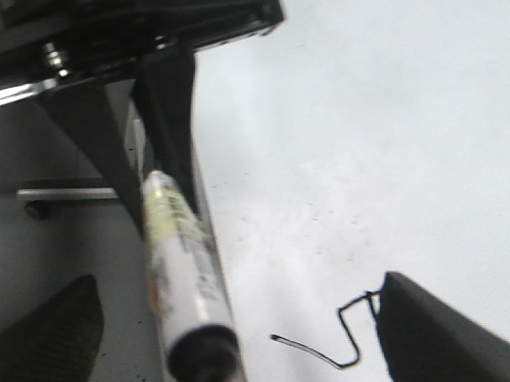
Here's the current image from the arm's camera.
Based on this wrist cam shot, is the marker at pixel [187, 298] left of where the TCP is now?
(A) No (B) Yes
(B)
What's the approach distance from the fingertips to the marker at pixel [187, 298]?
13 mm
